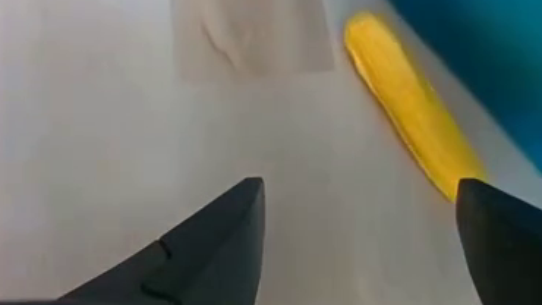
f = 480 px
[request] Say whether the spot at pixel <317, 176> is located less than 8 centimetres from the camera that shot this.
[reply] no
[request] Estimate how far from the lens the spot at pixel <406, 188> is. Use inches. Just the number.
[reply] 5.2
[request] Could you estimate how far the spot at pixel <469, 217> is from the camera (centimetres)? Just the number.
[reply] 9.7
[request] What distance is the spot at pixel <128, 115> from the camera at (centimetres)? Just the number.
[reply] 12.9
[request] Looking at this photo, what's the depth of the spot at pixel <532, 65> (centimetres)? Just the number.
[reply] 10.8
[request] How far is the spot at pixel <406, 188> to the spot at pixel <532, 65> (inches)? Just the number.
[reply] 1.8
